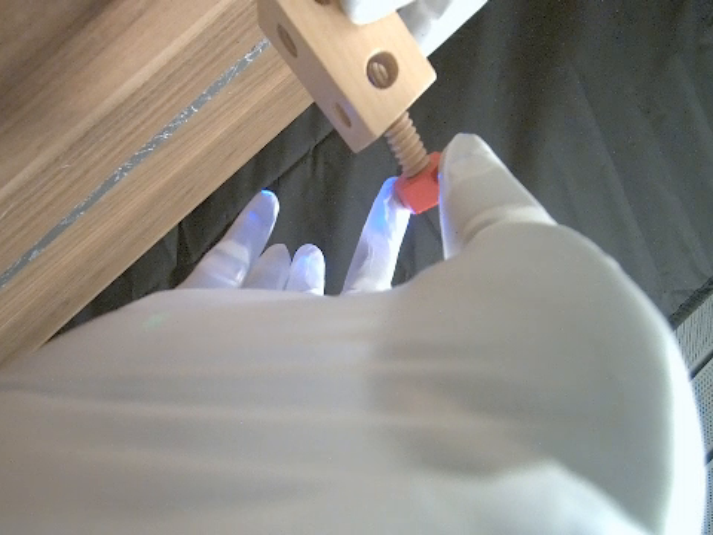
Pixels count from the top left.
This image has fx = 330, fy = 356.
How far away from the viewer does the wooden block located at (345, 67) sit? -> 11.6 centimeters
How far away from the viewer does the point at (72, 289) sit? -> 39.0 centimeters
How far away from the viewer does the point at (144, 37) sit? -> 18.8 centimeters
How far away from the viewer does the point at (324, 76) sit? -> 11.8 centimeters
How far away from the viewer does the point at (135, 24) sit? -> 17.6 centimeters
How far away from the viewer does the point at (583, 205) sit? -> 71.5 centimeters
